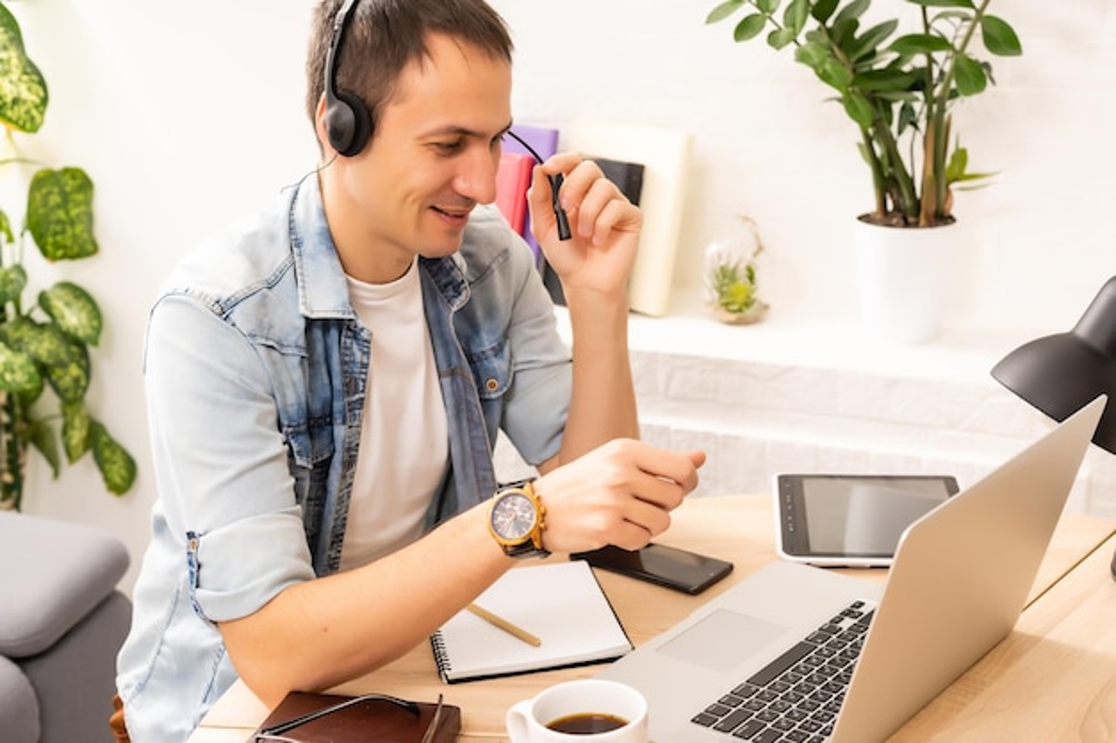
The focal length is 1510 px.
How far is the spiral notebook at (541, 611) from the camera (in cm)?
145.8
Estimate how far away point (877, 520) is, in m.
1.724
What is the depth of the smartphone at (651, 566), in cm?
161.0
